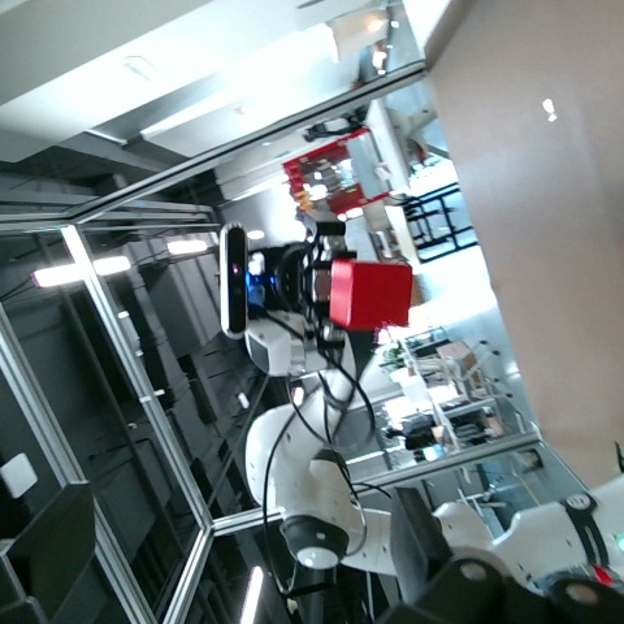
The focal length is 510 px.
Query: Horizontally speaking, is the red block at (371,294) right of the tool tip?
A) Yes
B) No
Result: A
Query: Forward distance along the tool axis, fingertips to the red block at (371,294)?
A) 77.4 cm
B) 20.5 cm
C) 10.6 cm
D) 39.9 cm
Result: B
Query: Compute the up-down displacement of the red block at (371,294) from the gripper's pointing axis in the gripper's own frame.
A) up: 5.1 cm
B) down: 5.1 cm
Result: A
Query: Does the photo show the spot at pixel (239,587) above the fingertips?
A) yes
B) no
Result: B
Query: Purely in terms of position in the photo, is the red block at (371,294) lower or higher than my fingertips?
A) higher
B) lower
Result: A
